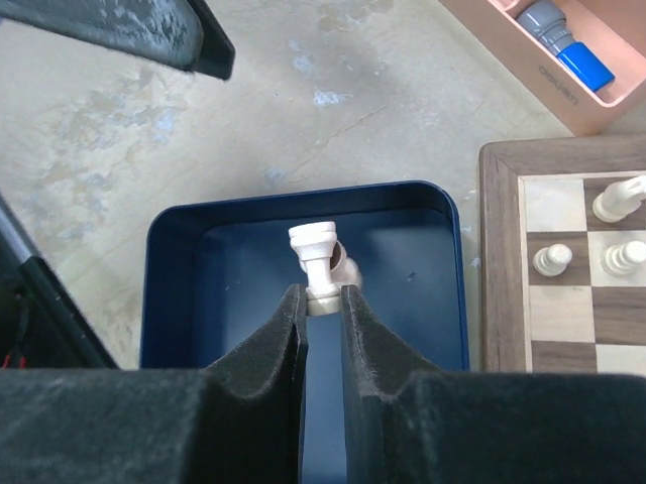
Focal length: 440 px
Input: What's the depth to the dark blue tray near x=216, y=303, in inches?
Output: 12.2in
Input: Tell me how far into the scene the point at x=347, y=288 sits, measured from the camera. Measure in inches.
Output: 5.3in
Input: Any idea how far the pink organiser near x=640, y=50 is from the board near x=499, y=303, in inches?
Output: 7.1in
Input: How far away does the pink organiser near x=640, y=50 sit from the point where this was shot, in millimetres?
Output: 262mm
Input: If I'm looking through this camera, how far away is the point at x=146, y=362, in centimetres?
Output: 25.6cm
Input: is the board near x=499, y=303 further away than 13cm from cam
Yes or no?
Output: yes
